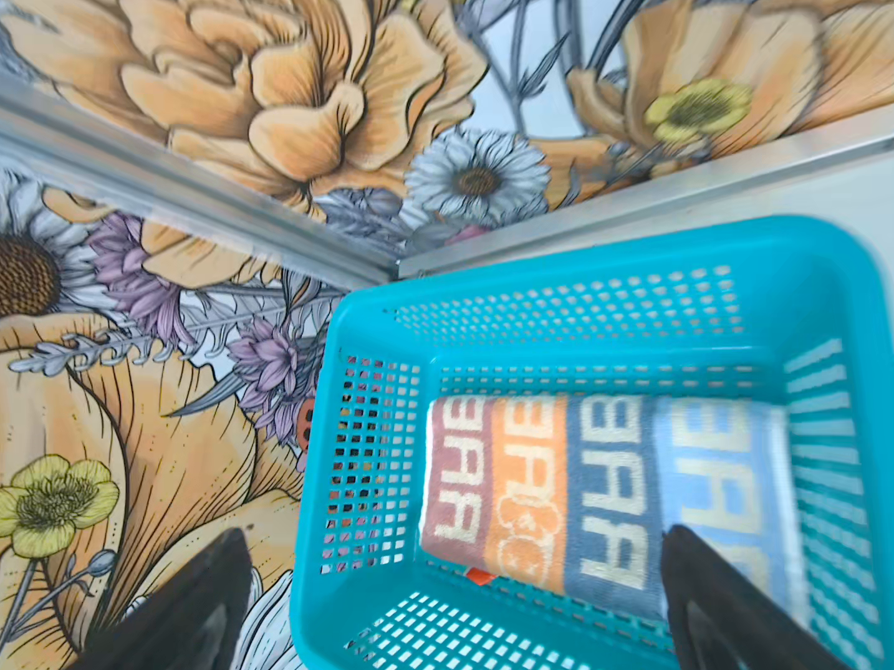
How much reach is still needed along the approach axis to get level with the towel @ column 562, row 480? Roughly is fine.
16 centimetres

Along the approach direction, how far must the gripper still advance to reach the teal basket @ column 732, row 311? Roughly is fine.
15 centimetres

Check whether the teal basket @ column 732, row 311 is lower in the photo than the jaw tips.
no

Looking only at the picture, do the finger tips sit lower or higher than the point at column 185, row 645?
higher

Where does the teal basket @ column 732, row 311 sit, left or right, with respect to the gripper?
right

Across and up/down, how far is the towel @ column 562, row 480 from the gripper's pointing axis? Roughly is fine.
right: 8 centimetres, then down: 15 centimetres

